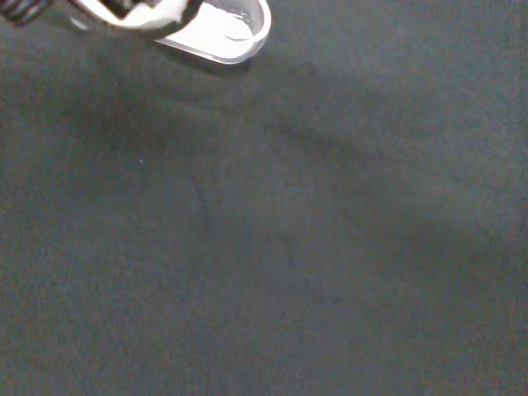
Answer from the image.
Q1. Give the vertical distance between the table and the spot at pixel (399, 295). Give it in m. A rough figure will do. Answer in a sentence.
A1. Its height is 0.00 meters.

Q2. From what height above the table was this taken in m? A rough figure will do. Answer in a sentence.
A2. The camera is at 0.17 meters.

